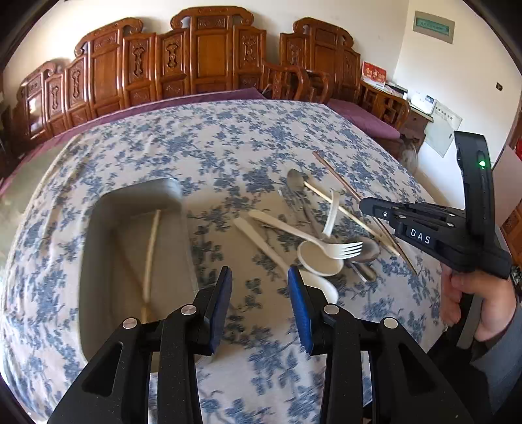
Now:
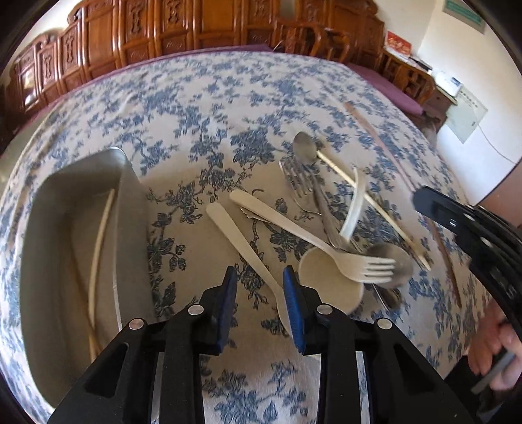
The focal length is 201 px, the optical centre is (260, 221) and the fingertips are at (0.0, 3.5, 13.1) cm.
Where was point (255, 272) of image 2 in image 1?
[270, 259]
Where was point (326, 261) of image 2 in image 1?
[315, 248]
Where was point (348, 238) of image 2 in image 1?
[329, 235]
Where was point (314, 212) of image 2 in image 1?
[305, 221]
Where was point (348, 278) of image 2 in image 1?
[331, 258]
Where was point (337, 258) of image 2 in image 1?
[323, 246]
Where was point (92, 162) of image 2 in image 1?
[146, 188]
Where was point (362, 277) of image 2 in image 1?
[341, 256]
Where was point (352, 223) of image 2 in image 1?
[330, 226]
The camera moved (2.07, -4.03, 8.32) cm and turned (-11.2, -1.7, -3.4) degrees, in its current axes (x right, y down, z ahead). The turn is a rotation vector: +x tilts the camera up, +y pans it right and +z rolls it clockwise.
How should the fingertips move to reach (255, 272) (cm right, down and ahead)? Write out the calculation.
In image 1: (270, 259)
Lens distortion: small
With the camera's turn undone = (270, 259) rotated by (11.2, 1.7, 3.4) degrees = (275, 220)
Parallax in y = 220 - 272 = -52 px
Pixels from centre = 220 - 221 = -1 px
Depth = (focal length × move down - pixels from centre × move ahead) / parallax = (201 × (-4.03) - (-1) × 8.32) / (-52) = (-810.03 - (-8.32)) / (-52) = -801.71 / (-52) = 15.4 cm
Right of the camera = (x - centre x) × depth / focal length = (255 - 260) × 15.4 / 201 = -0.4 cm
Down from the camera = (y - centre y) × depth / focal length = (272 - 221) × 15.4 / 201 = 3.9 cm
Offset = (right, down, depth) - fingertips = (-0.4, 3.9, 15.4) - (0.0, 3.5, 13.1) = (-0.4, 0.4, 2.3) cm
Would the fingertips close on that exact spot? no
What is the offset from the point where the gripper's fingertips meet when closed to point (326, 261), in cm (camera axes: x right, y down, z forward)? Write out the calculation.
In image 1: (315, 248)
Lens distortion: small
With the camera's turn undone = (315, 248) rotated by (11.2, 1.7, 3.4) degrees = (320, 212)
Parallax in y = 212 - 261 = -49 px
Pixels from centre = 212 - 221 = -9 px
Depth = (focal length × move down - pixels from centre × move ahead) / parallax = (201 × (-4.03) - (-9) × 8.32) / (-49) = (-810.03 - (-74.88)) / (-49) = -735.15 / (-49) = 15.0 cm
Right of the camera ≈ 5.1 cm
Down from the camera ≈ 3.1 cm
Offset = (right, down, depth) - fingertips = (5.1, 3.1, 15.0) - (0.0, 3.5, 13.1) = (5.1, -0.4, 1.9) cm
Would the fingertips close on that exact spot? no
